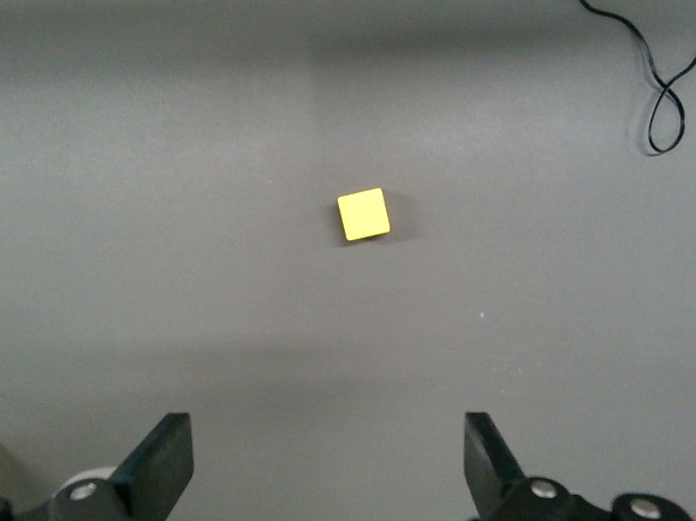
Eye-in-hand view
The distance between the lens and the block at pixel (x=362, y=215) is 51.6 cm.
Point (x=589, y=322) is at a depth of 56.0 cm.
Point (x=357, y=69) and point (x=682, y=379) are 54.3 cm apart.
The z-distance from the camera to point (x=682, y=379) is 55.8 cm.
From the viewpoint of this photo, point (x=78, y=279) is 60.0 cm away.
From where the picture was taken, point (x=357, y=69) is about 54.8 cm away.
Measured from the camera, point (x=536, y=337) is 56.6 cm away.
